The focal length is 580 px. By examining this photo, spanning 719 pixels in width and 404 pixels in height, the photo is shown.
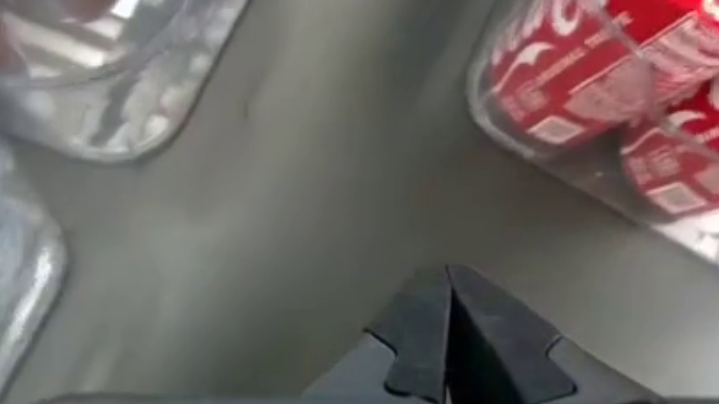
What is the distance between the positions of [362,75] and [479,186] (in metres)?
0.07

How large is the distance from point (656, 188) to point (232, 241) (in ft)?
0.61

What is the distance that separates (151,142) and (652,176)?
21.2 centimetres

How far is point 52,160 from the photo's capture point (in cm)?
21.7

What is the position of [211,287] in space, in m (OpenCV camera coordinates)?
(-0.056, 0.033, 0.222)

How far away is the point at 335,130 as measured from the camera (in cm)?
24.5

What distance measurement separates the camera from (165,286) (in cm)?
21.8

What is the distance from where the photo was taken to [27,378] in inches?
7.97

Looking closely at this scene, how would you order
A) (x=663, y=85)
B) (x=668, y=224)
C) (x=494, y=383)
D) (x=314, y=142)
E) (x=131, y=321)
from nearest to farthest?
1. (x=494, y=383)
2. (x=663, y=85)
3. (x=131, y=321)
4. (x=314, y=142)
5. (x=668, y=224)

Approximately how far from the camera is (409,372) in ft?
0.21

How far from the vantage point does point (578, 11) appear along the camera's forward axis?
184 mm

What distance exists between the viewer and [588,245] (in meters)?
0.26

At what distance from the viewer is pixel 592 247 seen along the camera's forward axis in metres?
0.26

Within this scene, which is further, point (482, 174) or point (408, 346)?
point (482, 174)

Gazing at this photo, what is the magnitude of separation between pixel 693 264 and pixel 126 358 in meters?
0.26

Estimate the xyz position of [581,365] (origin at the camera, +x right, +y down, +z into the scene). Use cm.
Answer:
(2.6, 1.9, 6.6)

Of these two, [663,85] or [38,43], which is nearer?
[663,85]

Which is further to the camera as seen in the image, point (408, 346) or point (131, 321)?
point (131, 321)

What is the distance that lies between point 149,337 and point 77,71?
0.10 m

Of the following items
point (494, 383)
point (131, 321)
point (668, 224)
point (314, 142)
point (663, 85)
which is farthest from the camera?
point (668, 224)

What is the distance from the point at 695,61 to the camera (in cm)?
16.8

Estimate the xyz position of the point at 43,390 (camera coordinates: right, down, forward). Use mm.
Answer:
(-108, 65, 203)

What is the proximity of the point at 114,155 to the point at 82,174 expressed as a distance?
13 millimetres
